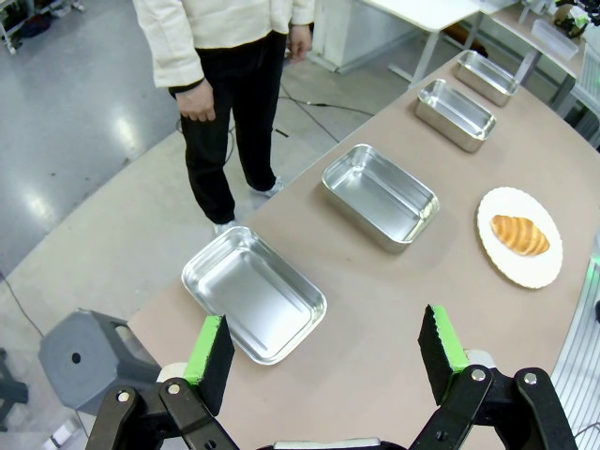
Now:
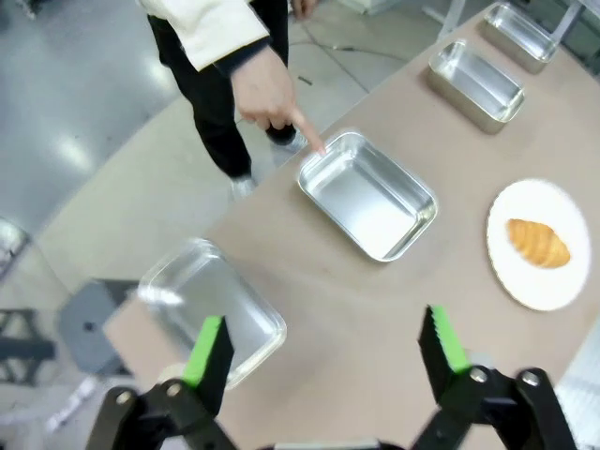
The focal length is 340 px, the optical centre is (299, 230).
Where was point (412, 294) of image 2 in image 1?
[424, 278]
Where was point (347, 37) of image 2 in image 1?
[320, 94]
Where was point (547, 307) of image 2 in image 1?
[535, 285]
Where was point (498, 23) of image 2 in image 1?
[469, 66]
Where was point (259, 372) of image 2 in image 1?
[294, 357]
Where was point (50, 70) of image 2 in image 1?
[30, 108]
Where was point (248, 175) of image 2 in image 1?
[232, 217]
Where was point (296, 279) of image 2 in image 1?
[323, 268]
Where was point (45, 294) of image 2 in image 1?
[16, 332]
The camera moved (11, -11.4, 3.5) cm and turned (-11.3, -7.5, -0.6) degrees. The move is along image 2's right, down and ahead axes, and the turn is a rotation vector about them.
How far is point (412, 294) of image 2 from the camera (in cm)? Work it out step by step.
Match in image 1: (424, 278)
Lens distortion: too large to triangulate
Depth by eye ≈ 47.0 cm
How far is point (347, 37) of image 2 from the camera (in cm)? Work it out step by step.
Match in image 1: (320, 94)
Lens distortion: too large to triangulate
Depth by eye ≈ 176.6 cm
